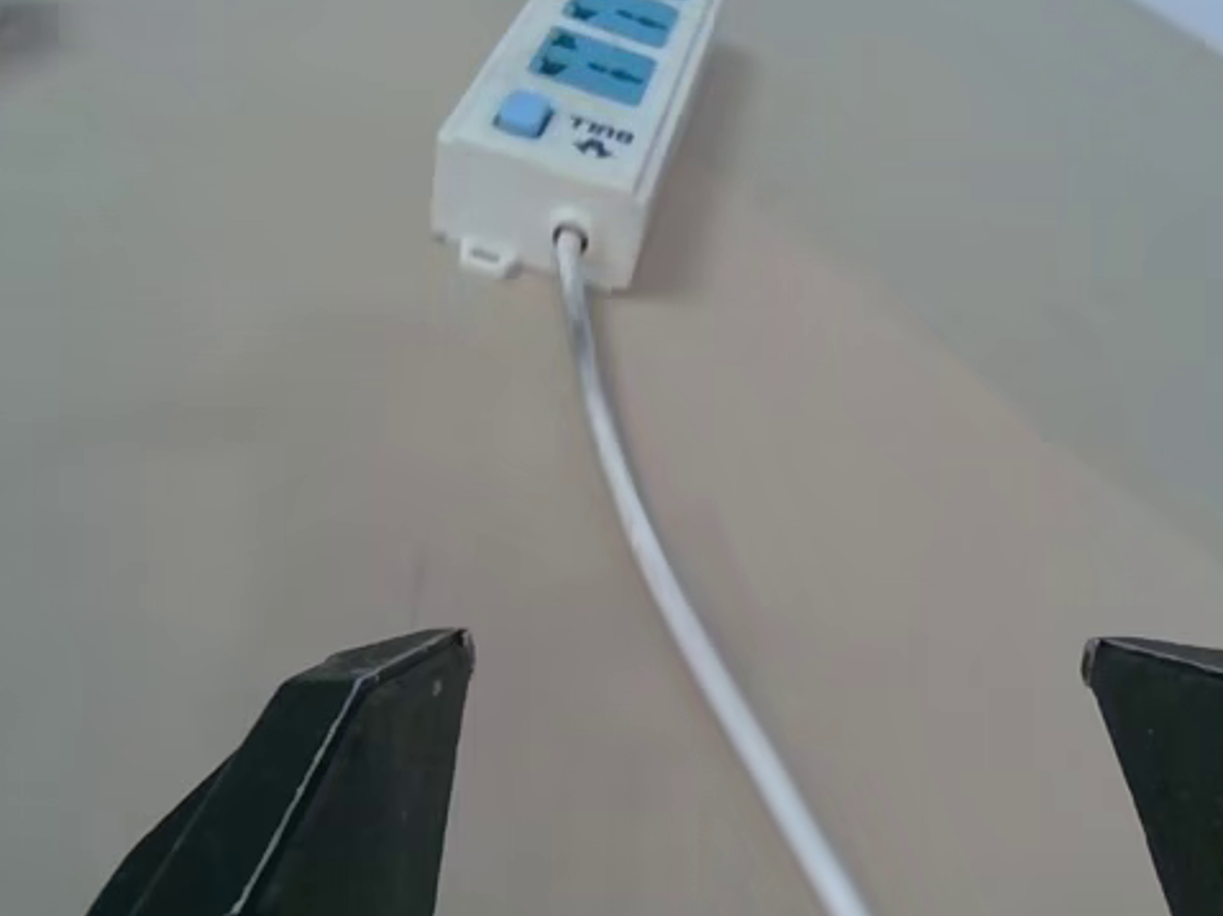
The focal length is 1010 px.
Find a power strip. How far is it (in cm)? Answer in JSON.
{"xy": [564, 131], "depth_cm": 27.5}
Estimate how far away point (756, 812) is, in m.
0.204
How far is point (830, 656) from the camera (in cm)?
23.3
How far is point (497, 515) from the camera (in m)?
0.233
